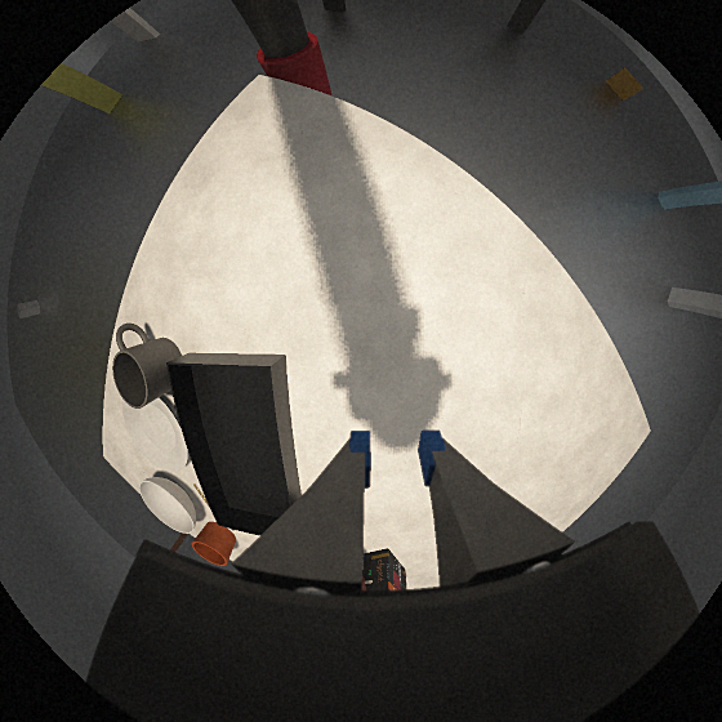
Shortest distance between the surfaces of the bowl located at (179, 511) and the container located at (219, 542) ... 1.4 cm
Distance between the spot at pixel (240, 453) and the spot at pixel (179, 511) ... 26.9 cm
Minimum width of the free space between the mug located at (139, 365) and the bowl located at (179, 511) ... 17.8 cm
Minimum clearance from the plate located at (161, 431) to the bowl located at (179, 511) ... 2.0 cm
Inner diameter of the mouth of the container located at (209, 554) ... 7.0 cm
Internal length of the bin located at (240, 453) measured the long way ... 27.6 cm
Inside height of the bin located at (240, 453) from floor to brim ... 4.5 cm
